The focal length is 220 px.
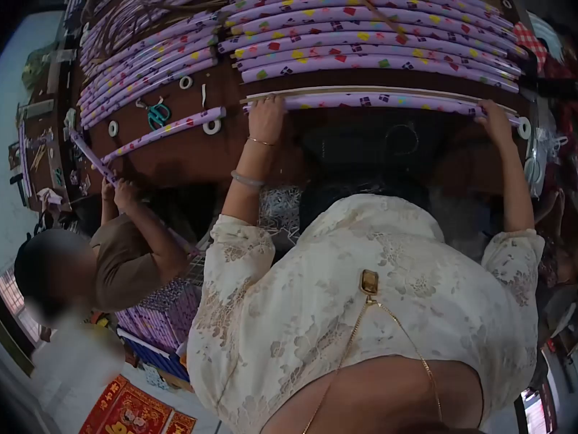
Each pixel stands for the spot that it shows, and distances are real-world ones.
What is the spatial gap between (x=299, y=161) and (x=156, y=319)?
1.251 m

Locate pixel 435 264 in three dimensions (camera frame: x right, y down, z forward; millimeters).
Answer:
(150, 49, 189)

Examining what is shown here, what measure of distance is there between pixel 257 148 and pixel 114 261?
53.6 cm

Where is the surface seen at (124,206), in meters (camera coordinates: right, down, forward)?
(-0.514, -0.034, 0.548)

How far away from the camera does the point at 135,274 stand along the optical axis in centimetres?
52.3

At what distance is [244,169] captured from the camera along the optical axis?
0.390m

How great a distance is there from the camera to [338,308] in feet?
0.573

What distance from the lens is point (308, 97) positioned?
1.367 feet

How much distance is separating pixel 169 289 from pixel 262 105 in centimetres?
129.1

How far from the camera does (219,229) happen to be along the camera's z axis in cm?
37.5

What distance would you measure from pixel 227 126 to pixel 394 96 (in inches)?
15.60

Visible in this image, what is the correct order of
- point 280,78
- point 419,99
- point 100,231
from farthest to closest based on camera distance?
point 100,231
point 280,78
point 419,99

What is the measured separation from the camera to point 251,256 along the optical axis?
283mm

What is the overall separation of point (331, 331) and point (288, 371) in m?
0.049

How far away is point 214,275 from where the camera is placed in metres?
0.287

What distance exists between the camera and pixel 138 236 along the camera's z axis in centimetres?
57.0

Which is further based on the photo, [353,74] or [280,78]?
[280,78]

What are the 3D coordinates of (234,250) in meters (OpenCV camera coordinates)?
(-0.082, 0.050, 0.327)

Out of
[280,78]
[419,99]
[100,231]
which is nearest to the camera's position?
[419,99]

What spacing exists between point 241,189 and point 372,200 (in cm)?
22.6

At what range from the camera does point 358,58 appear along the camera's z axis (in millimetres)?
360

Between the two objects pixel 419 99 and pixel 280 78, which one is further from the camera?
pixel 280 78
